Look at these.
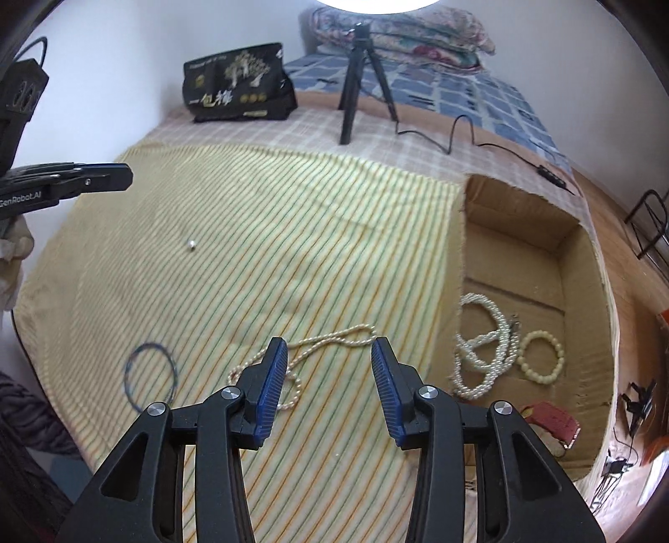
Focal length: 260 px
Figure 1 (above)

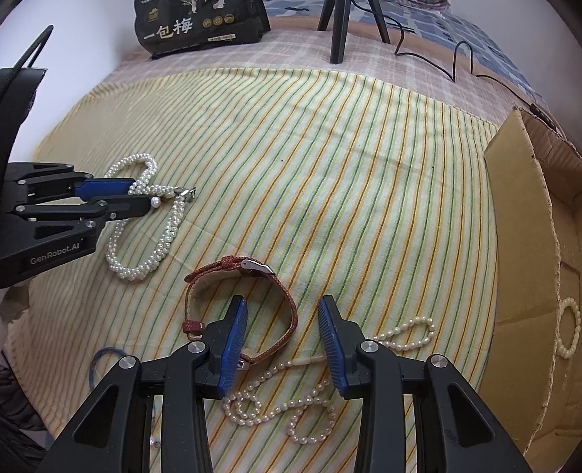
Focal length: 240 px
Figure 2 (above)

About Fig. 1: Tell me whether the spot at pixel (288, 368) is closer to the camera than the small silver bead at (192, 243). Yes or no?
yes
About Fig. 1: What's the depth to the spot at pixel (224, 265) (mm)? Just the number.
234
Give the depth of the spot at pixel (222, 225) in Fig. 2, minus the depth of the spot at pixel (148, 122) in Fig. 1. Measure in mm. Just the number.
-277
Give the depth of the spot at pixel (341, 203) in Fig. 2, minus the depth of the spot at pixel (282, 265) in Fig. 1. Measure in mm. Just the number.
-90
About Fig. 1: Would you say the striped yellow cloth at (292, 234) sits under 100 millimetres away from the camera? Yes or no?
no
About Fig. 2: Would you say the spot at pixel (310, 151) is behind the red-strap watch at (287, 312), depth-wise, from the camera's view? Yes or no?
yes
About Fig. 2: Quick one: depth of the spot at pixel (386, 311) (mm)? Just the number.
116
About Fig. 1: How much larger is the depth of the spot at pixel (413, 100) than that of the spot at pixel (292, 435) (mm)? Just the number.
323
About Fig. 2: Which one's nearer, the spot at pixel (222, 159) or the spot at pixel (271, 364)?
spot at pixel (271, 364)
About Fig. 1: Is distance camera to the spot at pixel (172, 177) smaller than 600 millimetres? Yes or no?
yes
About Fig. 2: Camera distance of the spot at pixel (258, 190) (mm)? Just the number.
150
